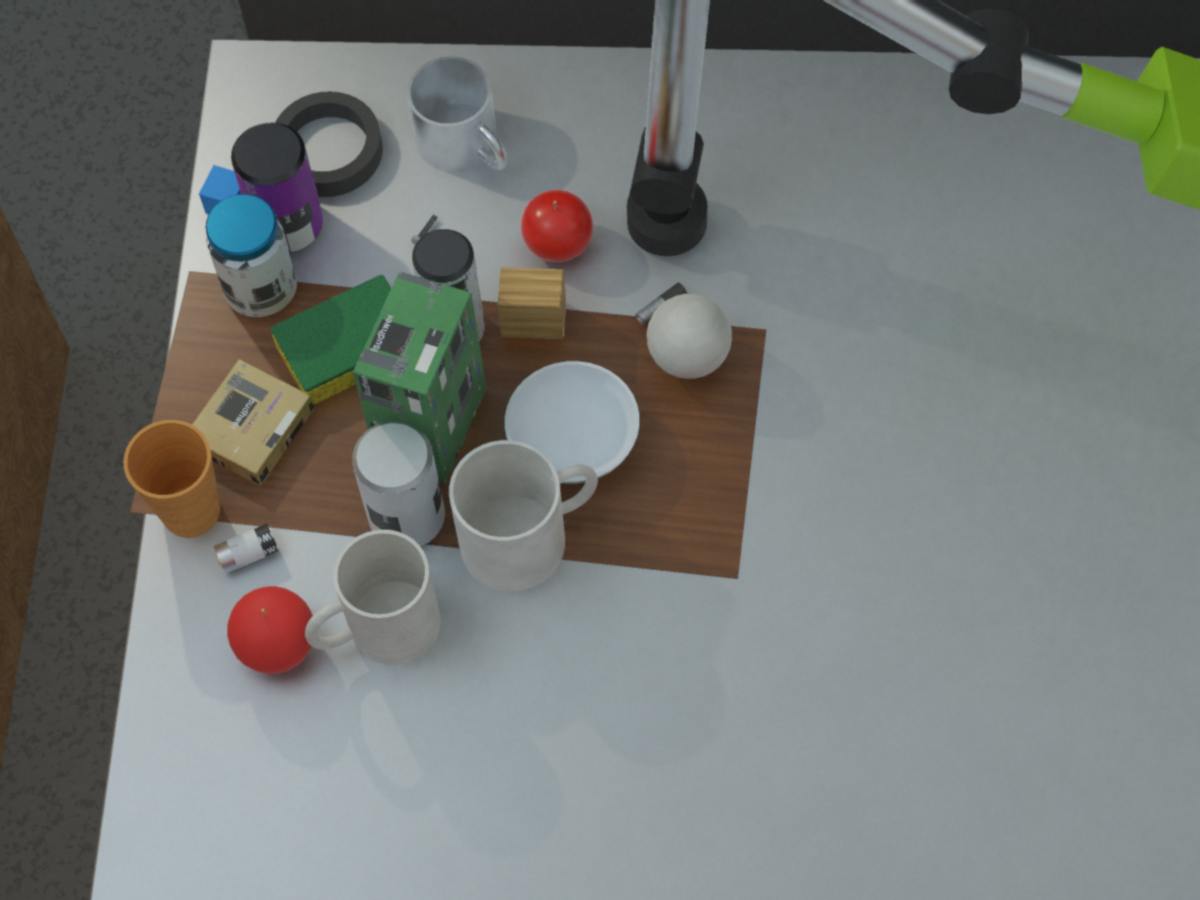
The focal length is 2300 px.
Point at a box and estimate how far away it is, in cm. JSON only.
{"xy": [424, 365], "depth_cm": 186.2}
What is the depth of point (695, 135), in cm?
202.4
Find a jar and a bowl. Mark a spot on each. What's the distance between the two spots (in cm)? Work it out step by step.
Jar: at (250, 255), depth ≈ 198.9 cm
Bowl: at (575, 416), depth ≈ 202.7 cm
Difference in the image plane ≈ 31.3 cm
Depth difference = 202.7 - 198.9 = 3.8 cm
Straight-line distance = sqrt(difference in the image plane^2 + depth difference^2) = sqrt(31.3^2 + 3.8^2) = 31.5 cm
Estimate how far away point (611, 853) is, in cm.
185.7
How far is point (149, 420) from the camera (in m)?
2.784
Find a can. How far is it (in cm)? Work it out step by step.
Location: (280, 179)
Edges: (253, 194), (312, 177)
Apparent size = sqrt((312 - 253)^2 + (194 - 177)^2) = 61 px
Actual size ≈ 5.4 cm
Depth = focal length * actual size / apparent size = 2300 * 5.4 / 61 = 203.6 cm
